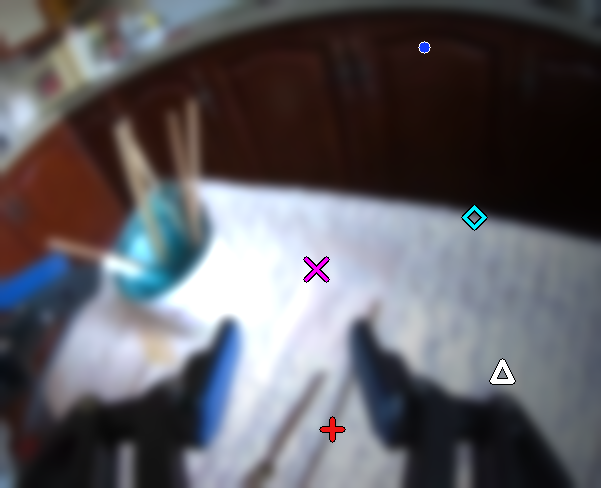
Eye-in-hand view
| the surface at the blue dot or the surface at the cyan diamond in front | surface at the cyan diamond |
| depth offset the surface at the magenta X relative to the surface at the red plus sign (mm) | 115 |
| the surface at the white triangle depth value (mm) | 220 |
